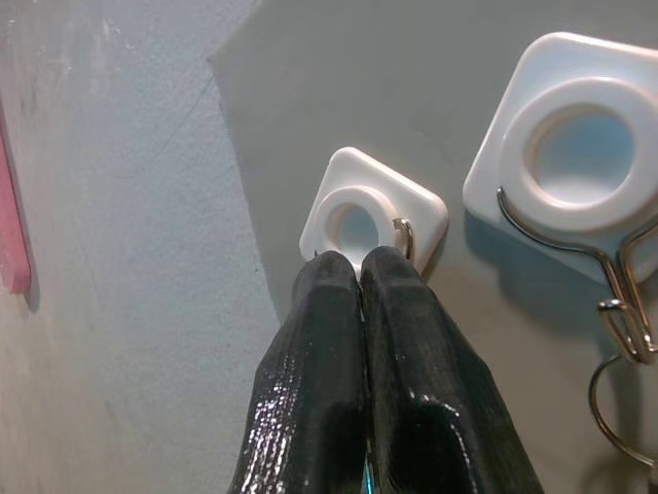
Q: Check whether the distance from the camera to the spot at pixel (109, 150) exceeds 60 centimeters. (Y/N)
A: N.
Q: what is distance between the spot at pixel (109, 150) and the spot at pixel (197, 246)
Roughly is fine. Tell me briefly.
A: Best guess: 12 centimeters.
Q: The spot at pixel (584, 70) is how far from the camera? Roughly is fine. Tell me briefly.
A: It's about 8 centimeters away.
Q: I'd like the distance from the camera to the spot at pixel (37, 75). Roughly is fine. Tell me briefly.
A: The depth is 35 centimeters.
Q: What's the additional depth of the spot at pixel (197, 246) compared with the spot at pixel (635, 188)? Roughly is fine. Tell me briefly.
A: 12 centimeters, approximately.
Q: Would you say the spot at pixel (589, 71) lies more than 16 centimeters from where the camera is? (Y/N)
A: N.
